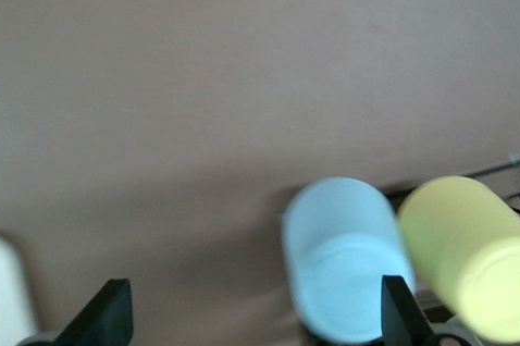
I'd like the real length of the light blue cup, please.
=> 10 cm
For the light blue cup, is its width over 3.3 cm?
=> yes
